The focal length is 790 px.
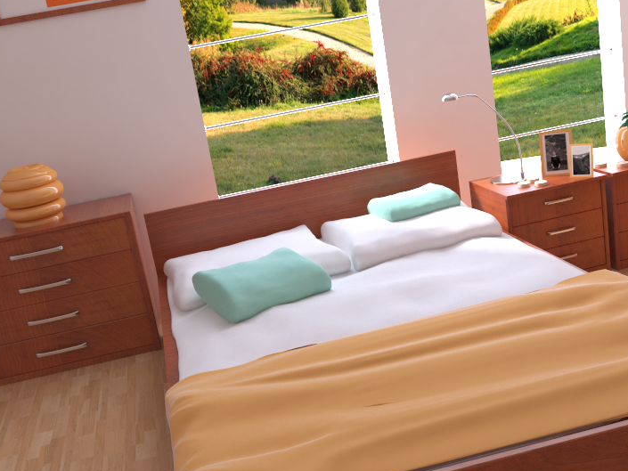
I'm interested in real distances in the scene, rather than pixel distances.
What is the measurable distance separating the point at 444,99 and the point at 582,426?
1.84 m

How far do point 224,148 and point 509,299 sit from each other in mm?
3644

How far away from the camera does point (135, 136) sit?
354 centimetres

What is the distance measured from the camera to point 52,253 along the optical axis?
3.18m

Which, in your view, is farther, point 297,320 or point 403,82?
point 403,82

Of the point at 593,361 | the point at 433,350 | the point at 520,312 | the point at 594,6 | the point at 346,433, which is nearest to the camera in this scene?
the point at 346,433

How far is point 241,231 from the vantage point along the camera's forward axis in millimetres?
3487

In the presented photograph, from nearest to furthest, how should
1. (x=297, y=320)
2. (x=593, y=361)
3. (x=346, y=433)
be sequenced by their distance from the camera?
(x=346, y=433) → (x=593, y=361) → (x=297, y=320)

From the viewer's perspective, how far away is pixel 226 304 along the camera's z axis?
104 inches

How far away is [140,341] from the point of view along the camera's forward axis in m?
3.34

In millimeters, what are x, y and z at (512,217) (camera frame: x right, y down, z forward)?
(809, -73, 3263)

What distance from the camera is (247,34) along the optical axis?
5.58 m

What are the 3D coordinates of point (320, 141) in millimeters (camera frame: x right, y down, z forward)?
(45, -701, 5868)

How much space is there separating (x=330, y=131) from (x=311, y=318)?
3.46 meters

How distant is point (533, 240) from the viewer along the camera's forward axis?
10.9ft

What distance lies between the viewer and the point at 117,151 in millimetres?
3534

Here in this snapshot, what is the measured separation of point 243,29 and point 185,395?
3959mm

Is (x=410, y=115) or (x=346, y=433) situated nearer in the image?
(x=346, y=433)

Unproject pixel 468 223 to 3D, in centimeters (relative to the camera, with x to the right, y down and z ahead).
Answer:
(60, -5, 311)

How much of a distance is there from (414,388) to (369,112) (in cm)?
409

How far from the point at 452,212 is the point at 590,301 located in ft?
3.24

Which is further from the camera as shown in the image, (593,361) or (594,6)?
(594,6)

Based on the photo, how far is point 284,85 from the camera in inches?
225
